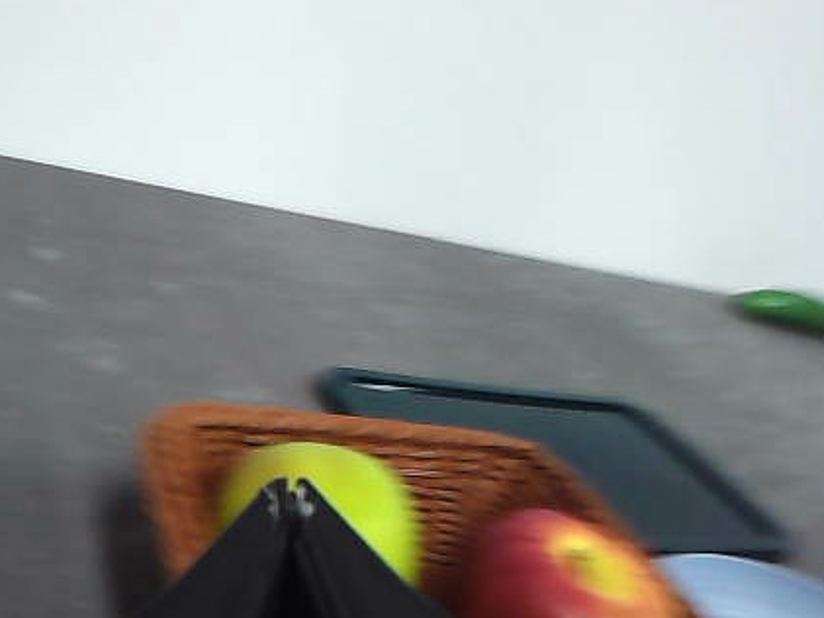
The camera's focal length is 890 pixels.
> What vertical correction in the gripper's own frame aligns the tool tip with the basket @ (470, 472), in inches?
down 4.9
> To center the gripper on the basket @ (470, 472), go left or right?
right
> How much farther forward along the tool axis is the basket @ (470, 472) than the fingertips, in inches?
9.1
